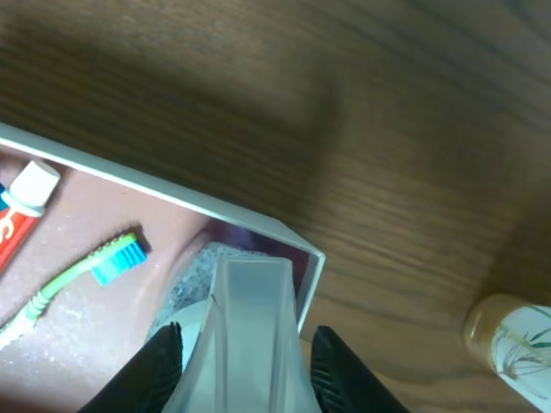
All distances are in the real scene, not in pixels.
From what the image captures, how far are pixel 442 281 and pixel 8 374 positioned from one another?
26.1 cm

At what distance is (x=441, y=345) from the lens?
0.265 metres

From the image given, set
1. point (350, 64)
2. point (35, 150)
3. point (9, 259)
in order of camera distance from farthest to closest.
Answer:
point (350, 64) > point (9, 259) > point (35, 150)

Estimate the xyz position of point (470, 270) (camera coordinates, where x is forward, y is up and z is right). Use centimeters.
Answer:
(26.3, -4.0, 12.1)

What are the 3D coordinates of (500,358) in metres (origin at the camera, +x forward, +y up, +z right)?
(0.234, -0.085, 0.125)

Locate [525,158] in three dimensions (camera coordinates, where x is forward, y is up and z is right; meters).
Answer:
(0.262, 0.029, 0.154)

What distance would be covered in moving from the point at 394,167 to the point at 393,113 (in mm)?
31

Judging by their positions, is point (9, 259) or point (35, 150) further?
point (9, 259)

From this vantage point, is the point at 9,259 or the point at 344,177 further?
the point at 344,177

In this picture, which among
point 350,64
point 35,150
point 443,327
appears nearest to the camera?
point 35,150

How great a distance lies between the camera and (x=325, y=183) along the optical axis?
240mm

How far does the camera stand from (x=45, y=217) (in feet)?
0.687

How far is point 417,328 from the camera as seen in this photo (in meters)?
0.261

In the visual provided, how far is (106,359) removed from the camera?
22.5 centimetres

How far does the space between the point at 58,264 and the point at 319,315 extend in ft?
0.500

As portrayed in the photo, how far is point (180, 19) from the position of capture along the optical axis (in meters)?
0.215

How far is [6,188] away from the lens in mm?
202

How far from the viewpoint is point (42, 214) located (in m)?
0.200

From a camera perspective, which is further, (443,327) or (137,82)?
(443,327)

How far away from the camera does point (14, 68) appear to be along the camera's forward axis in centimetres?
20.2

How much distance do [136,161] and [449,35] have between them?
0.638 ft

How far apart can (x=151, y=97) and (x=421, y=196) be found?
0.167 meters

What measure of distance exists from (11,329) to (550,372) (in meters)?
0.274
